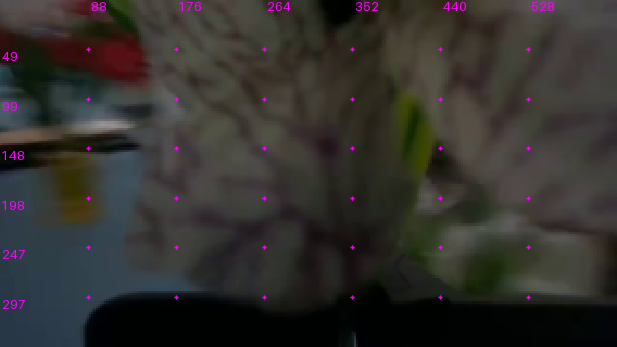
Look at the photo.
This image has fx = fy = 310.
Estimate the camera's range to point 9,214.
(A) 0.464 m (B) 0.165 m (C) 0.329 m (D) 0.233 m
(A) 0.464 m
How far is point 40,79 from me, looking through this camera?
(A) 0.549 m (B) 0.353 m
(B) 0.353 m
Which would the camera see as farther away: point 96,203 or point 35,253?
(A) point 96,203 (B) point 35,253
(A) point 96,203
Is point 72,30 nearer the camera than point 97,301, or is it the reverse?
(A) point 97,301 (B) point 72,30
(B) point 72,30
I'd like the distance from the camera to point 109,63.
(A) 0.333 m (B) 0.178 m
(A) 0.333 m
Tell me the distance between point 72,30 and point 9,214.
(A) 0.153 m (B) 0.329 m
(B) 0.329 m
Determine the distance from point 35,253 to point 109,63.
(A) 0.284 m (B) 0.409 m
(A) 0.284 m
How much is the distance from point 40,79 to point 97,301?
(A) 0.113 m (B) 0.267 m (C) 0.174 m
(B) 0.267 m
